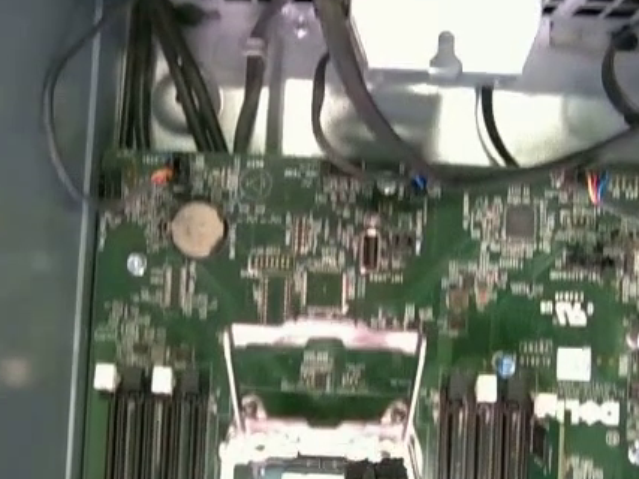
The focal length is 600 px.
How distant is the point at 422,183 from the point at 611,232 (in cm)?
7.9

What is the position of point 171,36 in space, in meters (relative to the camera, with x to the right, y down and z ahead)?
(-0.059, -0.081, 0.238)

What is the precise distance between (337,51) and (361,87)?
12 mm

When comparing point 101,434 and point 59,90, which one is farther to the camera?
point 101,434

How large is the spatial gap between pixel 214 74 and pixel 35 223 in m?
0.099

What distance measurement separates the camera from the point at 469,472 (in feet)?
0.718

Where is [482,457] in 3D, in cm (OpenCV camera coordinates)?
(6.1, 8.1, 21.9)

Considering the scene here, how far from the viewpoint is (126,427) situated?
0.224 m

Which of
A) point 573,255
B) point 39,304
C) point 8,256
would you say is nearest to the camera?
point 8,256

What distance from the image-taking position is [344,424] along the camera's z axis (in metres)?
0.218

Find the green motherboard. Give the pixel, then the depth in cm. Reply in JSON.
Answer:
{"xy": [521, 246], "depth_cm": 22.5}

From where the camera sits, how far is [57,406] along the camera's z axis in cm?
21.0

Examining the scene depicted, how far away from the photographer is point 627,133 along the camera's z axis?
21.0cm

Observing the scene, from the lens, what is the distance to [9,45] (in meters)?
0.166

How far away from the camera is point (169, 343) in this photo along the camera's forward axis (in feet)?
0.747

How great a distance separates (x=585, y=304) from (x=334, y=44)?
141 mm

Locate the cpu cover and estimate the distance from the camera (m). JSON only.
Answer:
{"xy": [325, 442], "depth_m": 0.217}

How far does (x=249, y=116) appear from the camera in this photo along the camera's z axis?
0.797 feet

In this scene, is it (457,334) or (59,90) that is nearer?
(59,90)
